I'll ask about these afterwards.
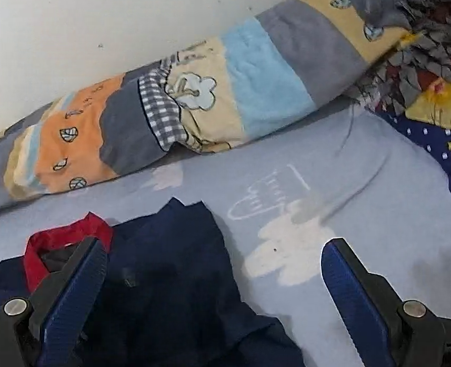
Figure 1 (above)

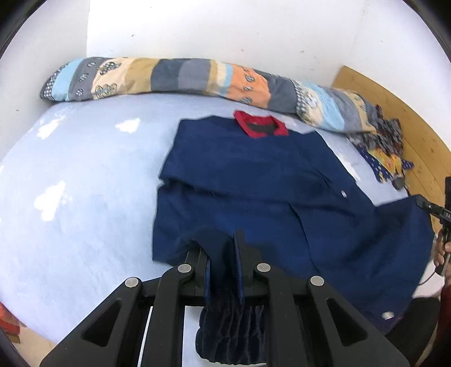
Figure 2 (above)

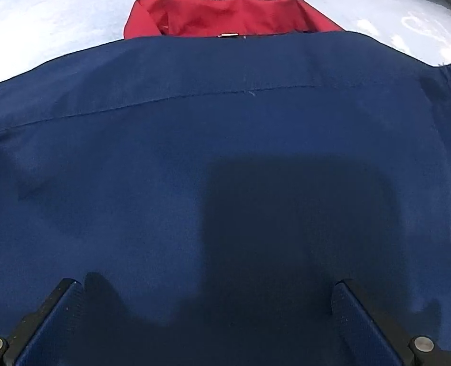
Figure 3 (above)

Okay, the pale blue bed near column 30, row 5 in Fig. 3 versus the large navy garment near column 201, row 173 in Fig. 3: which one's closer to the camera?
Out of the pale blue bed near column 30, row 5 in Fig. 3 and the large navy garment near column 201, row 173 in Fig. 3, closest to the camera is the large navy garment.

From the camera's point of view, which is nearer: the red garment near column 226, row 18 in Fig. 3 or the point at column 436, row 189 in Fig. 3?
Depth-wise, of the red garment near column 226, row 18 in Fig. 3 and the point at column 436, row 189 in Fig. 3, the nearer is the point at column 436, row 189 in Fig. 3.

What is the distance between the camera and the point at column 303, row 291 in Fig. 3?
The point at column 303, row 291 in Fig. 3 sits 4.4 in from the camera.

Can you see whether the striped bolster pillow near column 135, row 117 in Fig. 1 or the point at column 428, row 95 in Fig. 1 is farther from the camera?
Of the striped bolster pillow near column 135, row 117 in Fig. 1 and the point at column 428, row 95 in Fig. 1, the one farther from the camera is the striped bolster pillow near column 135, row 117 in Fig. 1.

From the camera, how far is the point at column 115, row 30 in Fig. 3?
From where the picture was taken, the point at column 115, row 30 in Fig. 3 is about 9.1 in away.

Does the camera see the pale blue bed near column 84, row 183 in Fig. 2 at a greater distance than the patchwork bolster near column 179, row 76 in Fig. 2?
No.

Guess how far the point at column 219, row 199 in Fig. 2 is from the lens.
From the lens, the point at column 219, row 199 in Fig. 2 is about 11.8 in away.

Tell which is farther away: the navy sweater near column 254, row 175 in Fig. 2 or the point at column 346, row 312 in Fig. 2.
Between the navy sweater near column 254, row 175 in Fig. 2 and the point at column 346, row 312 in Fig. 2, the greater distance from the camera belongs to the navy sweater near column 254, row 175 in Fig. 2.

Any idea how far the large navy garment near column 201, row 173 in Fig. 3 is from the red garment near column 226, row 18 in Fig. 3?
The Euclidean distance from the large navy garment near column 201, row 173 in Fig. 3 to the red garment near column 226, row 18 in Fig. 3 measures 6.4 in.

